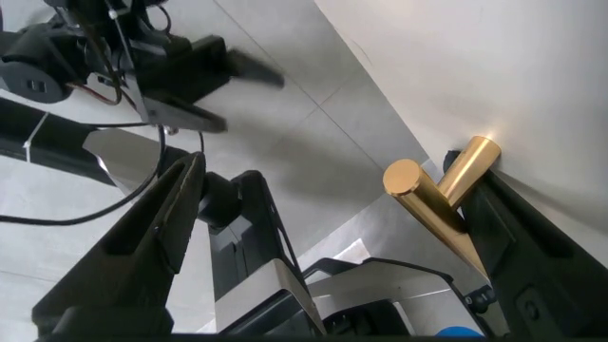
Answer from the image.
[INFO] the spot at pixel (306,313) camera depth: 419 mm.
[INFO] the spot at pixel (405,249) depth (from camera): 755 mm.
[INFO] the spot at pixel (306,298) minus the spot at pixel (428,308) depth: -80 mm.
